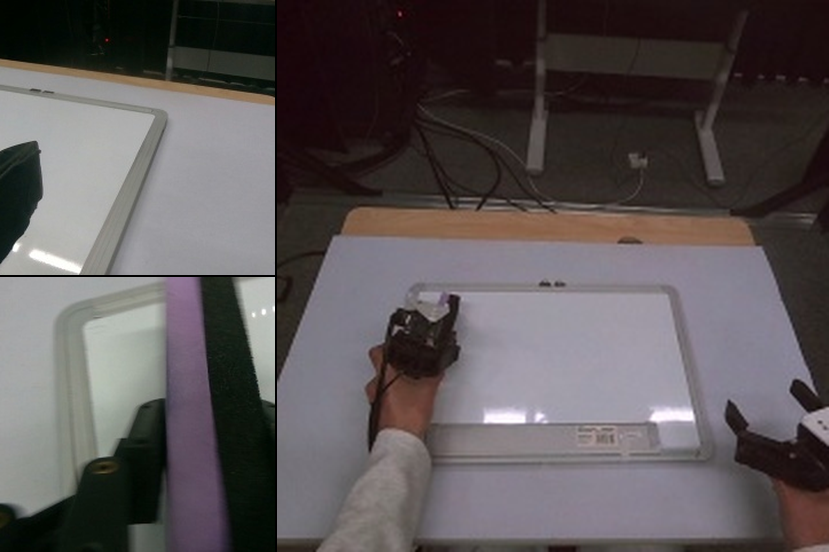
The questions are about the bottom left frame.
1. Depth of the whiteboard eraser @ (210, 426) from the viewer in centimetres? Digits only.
8
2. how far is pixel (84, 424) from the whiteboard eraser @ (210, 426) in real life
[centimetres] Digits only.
8
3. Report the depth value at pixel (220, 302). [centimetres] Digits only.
9
